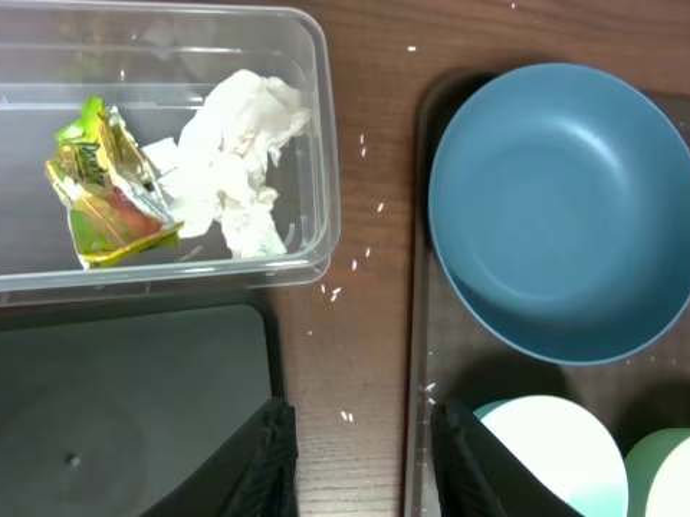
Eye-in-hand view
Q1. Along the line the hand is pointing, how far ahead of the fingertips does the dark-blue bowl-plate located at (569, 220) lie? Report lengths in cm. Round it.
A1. 26 centimetres

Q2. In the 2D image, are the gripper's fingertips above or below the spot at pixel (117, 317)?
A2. below

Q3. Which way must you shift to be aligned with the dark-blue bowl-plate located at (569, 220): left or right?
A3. right

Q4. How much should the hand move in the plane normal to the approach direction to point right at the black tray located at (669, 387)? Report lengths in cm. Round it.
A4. 24 centimetres to the right and 17 centimetres down

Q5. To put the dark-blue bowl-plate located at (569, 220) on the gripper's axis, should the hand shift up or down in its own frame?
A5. down

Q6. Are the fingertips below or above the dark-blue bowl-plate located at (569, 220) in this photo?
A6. below

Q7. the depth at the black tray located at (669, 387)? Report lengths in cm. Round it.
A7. 35 centimetres

